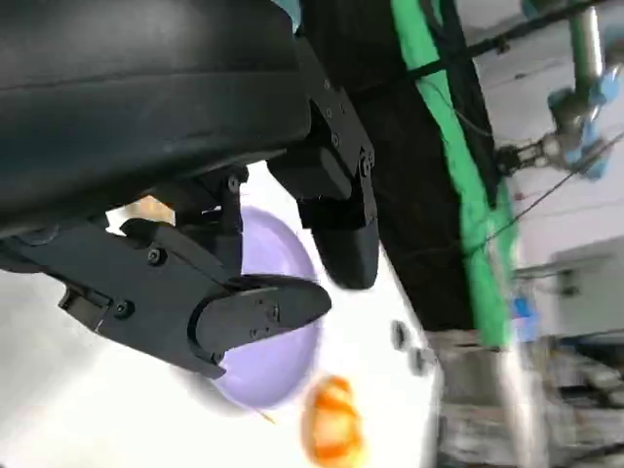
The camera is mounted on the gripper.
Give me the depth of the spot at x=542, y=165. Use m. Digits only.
1.278
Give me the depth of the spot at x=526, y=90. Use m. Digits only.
1.805
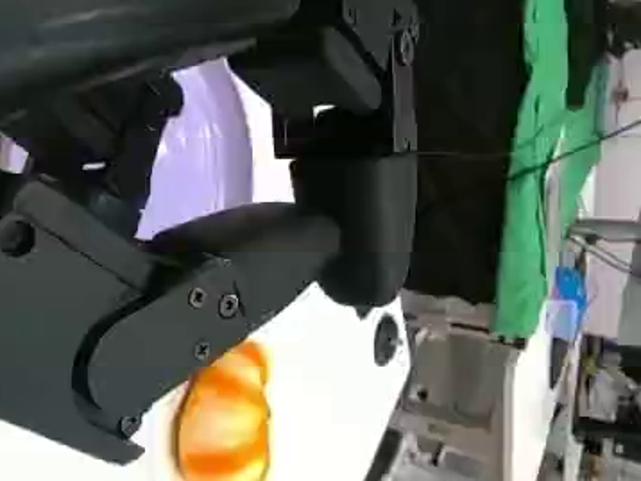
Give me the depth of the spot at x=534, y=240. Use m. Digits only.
1.076
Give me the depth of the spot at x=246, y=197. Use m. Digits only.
0.480
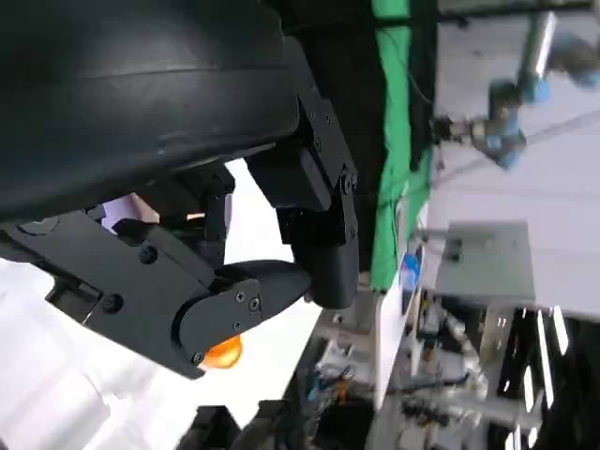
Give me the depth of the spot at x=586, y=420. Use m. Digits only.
3.666
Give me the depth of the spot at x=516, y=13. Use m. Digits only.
0.729
